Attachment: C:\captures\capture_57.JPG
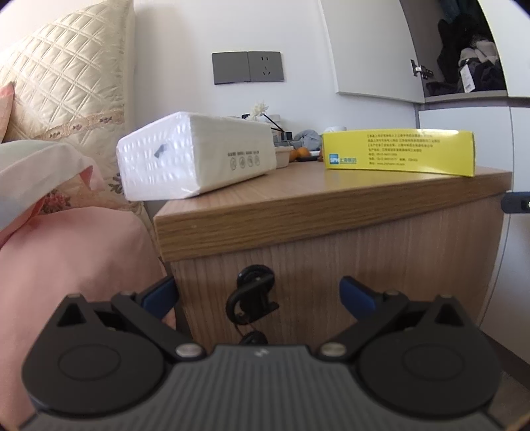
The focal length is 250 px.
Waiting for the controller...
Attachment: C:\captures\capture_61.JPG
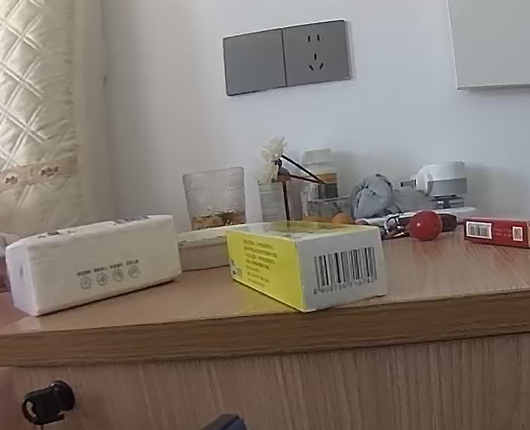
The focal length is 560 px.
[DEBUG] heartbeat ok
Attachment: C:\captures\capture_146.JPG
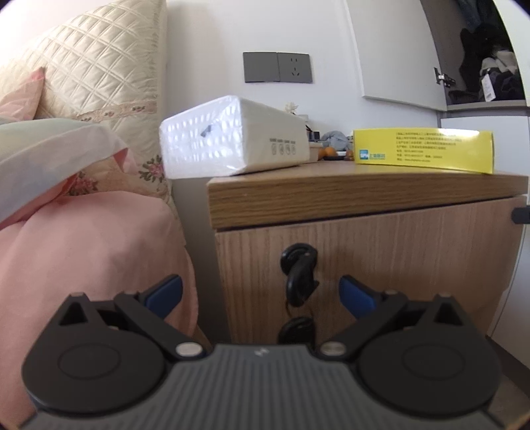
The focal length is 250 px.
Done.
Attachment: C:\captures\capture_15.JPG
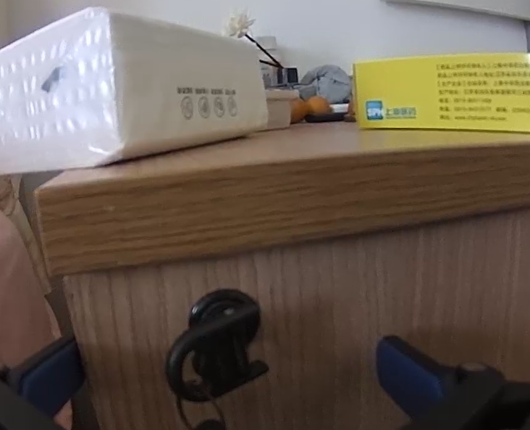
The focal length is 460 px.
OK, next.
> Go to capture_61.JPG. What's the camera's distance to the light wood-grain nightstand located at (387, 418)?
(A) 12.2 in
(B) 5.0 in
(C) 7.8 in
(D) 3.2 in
(A)
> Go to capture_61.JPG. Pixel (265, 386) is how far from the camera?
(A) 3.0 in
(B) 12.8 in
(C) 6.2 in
(B)
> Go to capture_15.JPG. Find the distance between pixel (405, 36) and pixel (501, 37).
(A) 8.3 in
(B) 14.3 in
(A)
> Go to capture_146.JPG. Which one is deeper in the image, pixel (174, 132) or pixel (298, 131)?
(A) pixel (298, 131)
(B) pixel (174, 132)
(A)
